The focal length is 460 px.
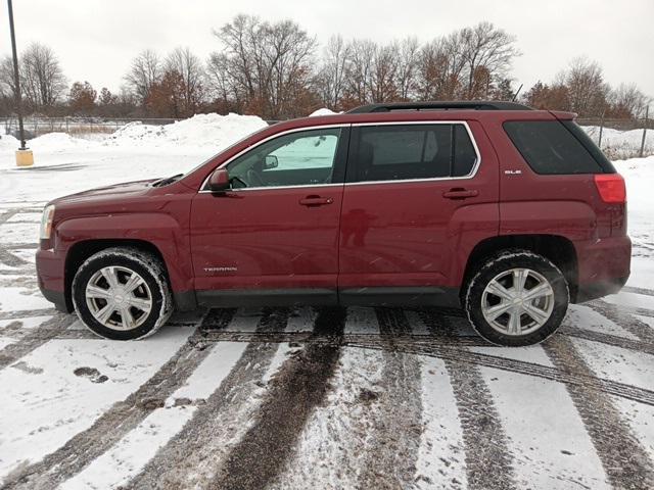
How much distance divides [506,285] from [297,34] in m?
67.8

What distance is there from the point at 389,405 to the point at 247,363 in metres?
1.12

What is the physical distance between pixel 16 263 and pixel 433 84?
2232 inches

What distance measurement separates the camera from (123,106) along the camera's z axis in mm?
66500

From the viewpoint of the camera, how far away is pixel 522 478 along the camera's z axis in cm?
229

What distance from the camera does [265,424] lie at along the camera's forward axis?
8.89ft

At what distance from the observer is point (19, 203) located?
10.6m

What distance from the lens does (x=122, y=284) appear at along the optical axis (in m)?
3.71

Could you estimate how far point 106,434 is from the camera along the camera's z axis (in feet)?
8.61

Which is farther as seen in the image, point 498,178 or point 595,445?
point 498,178

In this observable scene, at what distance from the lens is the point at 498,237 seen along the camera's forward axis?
138 inches

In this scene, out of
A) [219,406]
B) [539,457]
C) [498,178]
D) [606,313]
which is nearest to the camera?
[539,457]

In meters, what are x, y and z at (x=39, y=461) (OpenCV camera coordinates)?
(-1.49, 1.13, 2.40)

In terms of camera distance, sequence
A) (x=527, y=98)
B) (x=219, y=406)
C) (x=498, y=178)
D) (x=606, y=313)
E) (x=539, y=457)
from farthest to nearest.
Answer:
(x=527, y=98)
(x=606, y=313)
(x=498, y=178)
(x=219, y=406)
(x=539, y=457)

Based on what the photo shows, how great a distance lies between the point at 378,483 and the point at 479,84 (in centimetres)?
6199

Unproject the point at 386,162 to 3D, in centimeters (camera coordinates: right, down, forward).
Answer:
(46, -63, 354)

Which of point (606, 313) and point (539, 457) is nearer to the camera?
point (539, 457)

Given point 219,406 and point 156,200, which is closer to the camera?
point 219,406

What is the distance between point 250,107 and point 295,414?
5572 cm

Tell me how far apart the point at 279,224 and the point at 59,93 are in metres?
88.4

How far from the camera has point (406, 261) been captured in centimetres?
351

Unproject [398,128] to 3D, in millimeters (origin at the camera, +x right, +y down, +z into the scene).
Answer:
(546, -899, 3547)

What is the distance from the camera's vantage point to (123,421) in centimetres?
274
